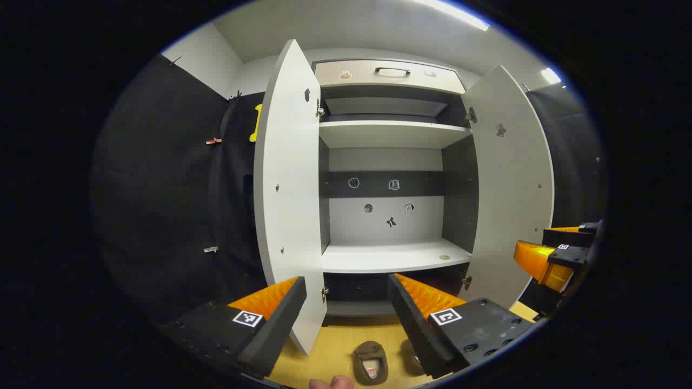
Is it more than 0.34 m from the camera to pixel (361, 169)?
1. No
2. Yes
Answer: 2
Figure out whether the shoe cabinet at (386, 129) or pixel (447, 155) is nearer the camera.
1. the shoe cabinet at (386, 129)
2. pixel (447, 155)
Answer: 1
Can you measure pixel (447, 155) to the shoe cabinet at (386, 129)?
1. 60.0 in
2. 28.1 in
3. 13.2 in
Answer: 3
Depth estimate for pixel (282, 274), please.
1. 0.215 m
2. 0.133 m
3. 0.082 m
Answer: 1
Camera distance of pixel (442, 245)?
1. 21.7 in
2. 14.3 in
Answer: 1
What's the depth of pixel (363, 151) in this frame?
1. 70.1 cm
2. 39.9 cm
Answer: 1
